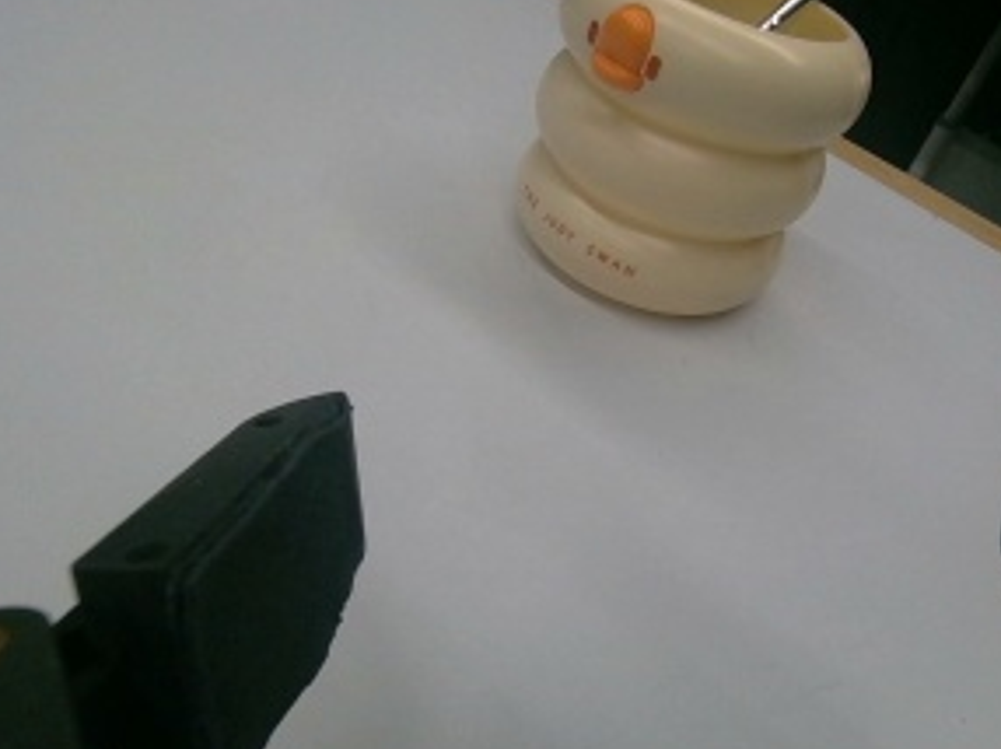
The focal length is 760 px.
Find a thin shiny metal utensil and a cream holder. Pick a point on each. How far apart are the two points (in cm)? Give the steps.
Thin shiny metal utensil: pixel (782, 12), depth: about 25.3 cm
Cream holder: pixel (694, 106), depth: about 21.5 cm
Difference across the image: about 5.6 cm
Depth difference = 25.3 - 21.5 = 3.8 cm
Straight-line distance = sqrt(difference across the image^2 + depth difference^2) = sqrt(5.6^2 + 3.8^2) = 6.8 cm
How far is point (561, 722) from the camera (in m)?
0.156
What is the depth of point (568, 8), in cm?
22.9
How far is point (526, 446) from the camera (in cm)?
20.9
